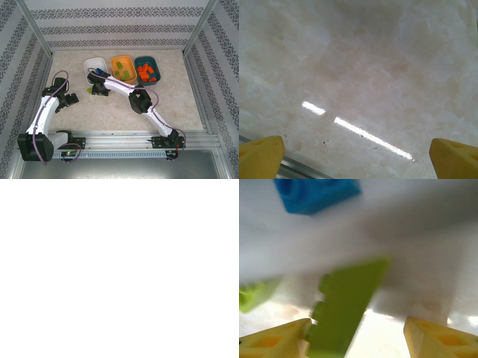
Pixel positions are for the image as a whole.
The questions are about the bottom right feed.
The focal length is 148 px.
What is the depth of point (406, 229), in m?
0.08
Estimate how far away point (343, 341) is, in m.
0.07
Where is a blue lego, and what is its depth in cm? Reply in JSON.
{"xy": [315, 194], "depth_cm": 6.1}
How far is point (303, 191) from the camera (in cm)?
6.1
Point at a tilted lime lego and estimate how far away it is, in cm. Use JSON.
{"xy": [347, 305], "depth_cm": 7.4}
